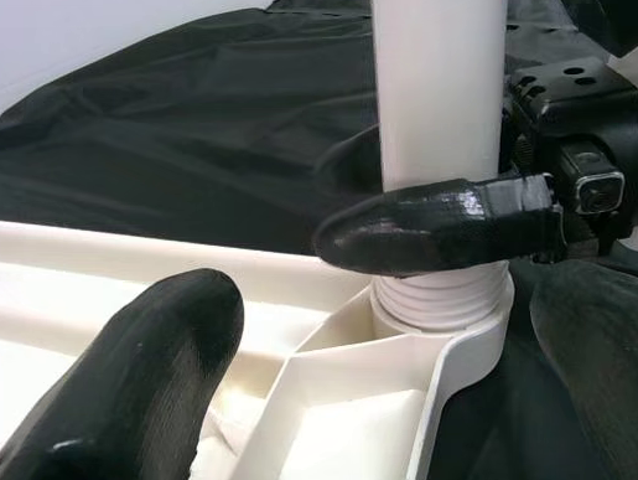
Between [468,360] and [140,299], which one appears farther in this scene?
[468,360]

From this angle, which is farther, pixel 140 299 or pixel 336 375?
pixel 336 375

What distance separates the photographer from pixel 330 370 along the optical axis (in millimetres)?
186

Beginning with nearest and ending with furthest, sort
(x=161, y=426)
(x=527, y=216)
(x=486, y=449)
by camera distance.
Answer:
(x=161, y=426)
(x=527, y=216)
(x=486, y=449)

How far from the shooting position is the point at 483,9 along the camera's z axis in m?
0.135

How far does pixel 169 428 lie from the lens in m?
0.066

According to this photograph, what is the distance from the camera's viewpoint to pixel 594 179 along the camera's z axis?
0.133 m

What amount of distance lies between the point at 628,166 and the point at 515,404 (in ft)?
0.329

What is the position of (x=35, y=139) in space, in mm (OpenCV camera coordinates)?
(-242, -85, 445)

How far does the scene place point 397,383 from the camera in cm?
18.6

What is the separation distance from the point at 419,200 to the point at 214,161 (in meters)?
0.256

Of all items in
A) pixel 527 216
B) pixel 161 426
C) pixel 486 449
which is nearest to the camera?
pixel 161 426

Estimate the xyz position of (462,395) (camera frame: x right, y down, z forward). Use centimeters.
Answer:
(5.8, 6.3, 19.8)

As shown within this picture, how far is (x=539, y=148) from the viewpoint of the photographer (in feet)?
0.501

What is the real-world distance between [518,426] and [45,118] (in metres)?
0.453

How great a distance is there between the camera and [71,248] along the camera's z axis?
0.876 ft

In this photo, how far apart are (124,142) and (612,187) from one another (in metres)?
0.377

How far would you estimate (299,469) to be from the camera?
173 mm

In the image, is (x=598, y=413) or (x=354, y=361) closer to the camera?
(x=598, y=413)

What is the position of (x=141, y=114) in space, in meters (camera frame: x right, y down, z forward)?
(-0.156, -0.110, 0.457)

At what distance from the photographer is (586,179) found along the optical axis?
5.23 inches

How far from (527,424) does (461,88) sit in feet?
0.413

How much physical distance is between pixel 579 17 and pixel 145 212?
268 mm
